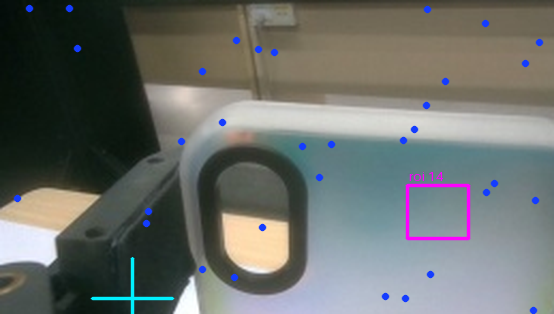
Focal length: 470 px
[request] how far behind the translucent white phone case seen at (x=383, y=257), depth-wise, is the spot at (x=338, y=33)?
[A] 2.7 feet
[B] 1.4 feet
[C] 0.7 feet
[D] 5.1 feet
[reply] D
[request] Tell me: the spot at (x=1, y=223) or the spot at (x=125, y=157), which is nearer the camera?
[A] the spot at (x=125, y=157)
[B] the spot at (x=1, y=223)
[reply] B
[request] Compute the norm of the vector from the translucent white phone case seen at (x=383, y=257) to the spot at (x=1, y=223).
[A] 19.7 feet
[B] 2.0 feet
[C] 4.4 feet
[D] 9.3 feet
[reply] B
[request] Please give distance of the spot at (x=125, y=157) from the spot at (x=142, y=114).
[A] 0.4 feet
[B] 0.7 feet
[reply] B
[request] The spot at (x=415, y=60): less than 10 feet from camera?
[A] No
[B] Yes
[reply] B
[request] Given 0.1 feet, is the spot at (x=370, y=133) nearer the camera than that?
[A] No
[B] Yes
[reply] A
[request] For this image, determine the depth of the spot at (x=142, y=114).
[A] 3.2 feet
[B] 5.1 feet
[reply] B
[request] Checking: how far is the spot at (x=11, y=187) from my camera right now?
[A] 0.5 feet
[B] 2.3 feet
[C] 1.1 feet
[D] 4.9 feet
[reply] D
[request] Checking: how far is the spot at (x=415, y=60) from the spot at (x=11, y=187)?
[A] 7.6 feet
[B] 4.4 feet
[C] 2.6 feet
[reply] B
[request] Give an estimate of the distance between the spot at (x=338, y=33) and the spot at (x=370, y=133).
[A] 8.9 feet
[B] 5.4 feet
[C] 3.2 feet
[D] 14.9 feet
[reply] B
